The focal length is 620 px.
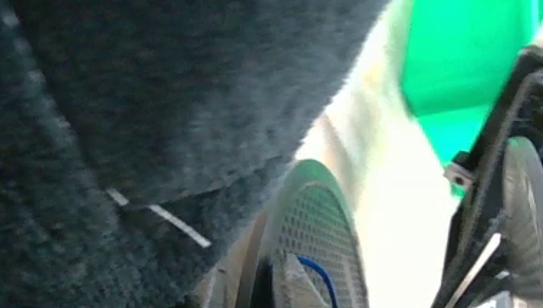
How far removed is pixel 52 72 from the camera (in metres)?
0.062

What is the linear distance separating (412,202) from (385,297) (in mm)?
75

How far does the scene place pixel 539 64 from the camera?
26.8 cm

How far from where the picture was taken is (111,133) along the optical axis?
68 millimetres

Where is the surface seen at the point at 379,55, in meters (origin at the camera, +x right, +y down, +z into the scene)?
(0.063, -0.057, 0.371)

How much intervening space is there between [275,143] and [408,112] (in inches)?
12.83

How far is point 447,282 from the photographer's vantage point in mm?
277

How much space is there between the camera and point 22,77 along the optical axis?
0.061 m

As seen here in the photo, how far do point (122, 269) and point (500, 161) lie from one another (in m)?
0.227

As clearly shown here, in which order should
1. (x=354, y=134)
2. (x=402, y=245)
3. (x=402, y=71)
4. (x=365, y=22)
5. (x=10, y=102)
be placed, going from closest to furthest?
1. (x=10, y=102)
2. (x=365, y=22)
3. (x=354, y=134)
4. (x=402, y=245)
5. (x=402, y=71)

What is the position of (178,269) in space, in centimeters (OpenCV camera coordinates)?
(-1.4, 1.7, 9.1)

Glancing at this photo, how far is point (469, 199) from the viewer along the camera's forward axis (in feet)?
1.044

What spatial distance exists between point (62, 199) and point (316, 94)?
37 millimetres

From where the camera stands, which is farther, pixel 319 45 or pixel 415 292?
pixel 415 292

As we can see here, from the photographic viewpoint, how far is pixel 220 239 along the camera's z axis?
0.093 metres

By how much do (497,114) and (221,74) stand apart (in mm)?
246

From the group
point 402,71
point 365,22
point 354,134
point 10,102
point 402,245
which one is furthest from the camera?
point 402,71

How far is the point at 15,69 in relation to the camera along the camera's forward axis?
60 mm

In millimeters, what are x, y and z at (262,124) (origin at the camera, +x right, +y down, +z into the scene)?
(-1, -4, 80)

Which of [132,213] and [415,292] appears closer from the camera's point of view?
[132,213]

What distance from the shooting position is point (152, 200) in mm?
78

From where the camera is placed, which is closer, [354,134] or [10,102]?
[10,102]

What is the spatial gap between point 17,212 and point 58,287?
0.048 ft
